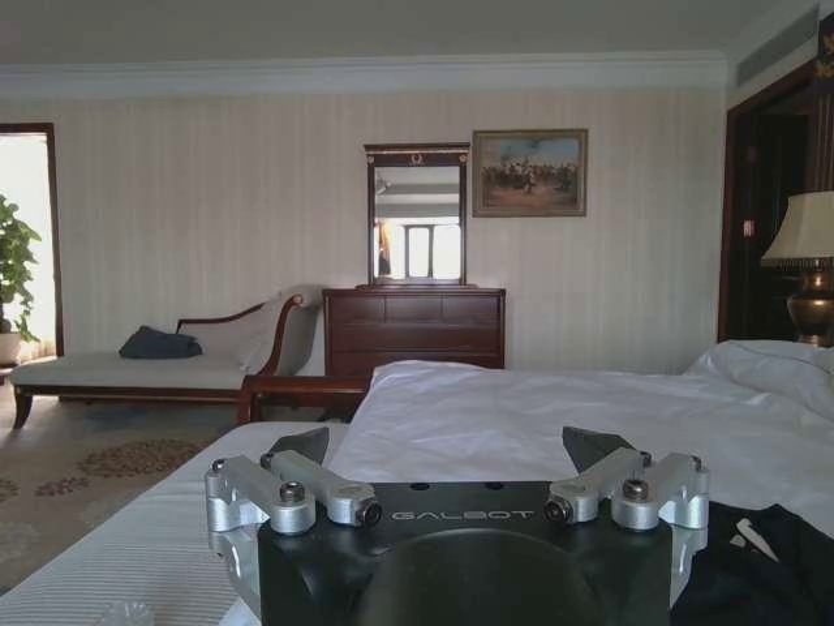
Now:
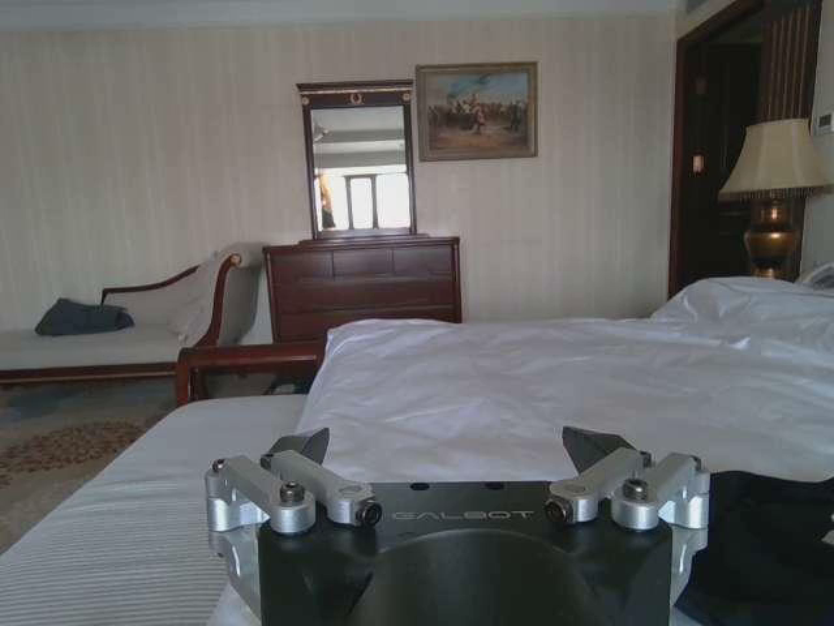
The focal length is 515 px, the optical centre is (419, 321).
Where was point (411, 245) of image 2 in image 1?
[459, 295]
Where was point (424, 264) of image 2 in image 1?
[470, 312]
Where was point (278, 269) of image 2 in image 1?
[335, 310]
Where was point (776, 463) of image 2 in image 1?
[735, 497]
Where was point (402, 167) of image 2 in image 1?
[457, 220]
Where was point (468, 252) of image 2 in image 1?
[514, 304]
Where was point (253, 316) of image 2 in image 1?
[309, 351]
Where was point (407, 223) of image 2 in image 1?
[457, 274]
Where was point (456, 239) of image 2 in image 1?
[503, 291]
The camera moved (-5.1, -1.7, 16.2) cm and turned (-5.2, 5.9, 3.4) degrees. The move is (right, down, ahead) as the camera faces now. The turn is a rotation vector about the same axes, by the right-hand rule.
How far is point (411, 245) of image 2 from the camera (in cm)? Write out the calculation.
Same point in image 1: (459, 295)
Lens distortion: small
With the camera's turn undone = (459, 295) rotated by (5.2, -5.9, -3.4) degrees = (403, 247)
Parallax in x = 403 - 411 = -8 px, too small to triangulate
Depth: about 300.4 cm
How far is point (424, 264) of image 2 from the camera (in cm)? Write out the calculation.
Same point in image 1: (470, 312)
Lens distortion: small
With the camera's turn undone = (470, 312) rotated by (5.2, -5.9, -3.4) degrees = (415, 264)
Parallax in x = 415 - 424 = -9 px, too small to triangulate
Depth: about 302.6 cm
